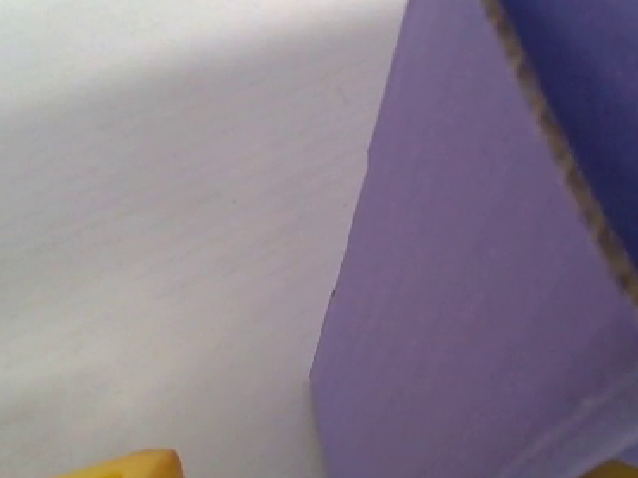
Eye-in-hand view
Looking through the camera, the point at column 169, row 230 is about 6 in away.
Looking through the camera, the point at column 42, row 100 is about 6 in away.
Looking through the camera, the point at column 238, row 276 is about 6 in away.
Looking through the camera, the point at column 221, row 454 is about 5 in away.
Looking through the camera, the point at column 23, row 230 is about 5 in away.
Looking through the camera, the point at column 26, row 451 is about 5 in away.
